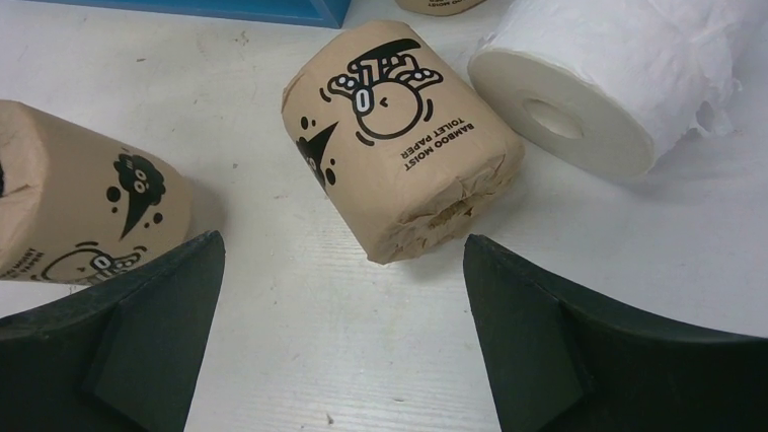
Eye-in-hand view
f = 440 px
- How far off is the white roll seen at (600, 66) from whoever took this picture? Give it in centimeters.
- Roughly 18.8 centimeters from the viewpoint.
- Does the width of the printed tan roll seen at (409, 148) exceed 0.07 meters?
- yes
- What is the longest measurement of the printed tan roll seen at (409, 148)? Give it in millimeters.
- It's 139 millimeters long.
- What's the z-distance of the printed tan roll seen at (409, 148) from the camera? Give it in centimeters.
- Roughly 21.8 centimeters.
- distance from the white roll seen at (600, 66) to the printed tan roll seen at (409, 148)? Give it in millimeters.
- Roughly 90 millimeters in a straight line.
